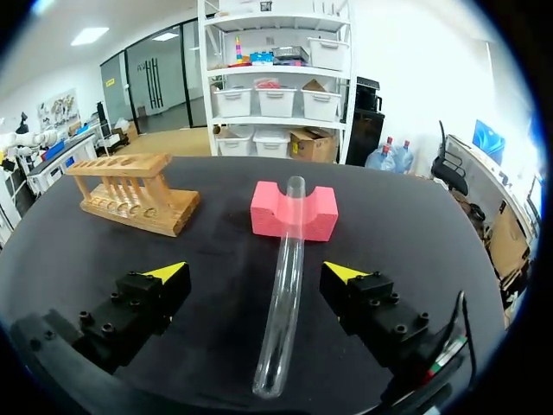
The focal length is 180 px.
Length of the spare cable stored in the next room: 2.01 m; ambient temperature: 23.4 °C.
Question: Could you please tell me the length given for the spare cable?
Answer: The spare cable's length is given as 2.01 m.

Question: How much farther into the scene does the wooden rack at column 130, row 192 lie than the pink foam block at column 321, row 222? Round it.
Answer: 0.05 m.

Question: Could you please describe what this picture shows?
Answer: Two black grippers with yellow tips reach over a dark table holding a clear tube leaning on a pink block and a wooden rack, with white shelves and an office-like room behind.

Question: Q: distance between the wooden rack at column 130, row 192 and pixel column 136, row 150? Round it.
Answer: 3.14 m.

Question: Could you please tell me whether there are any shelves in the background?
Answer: Yes, there are shelves in the background.

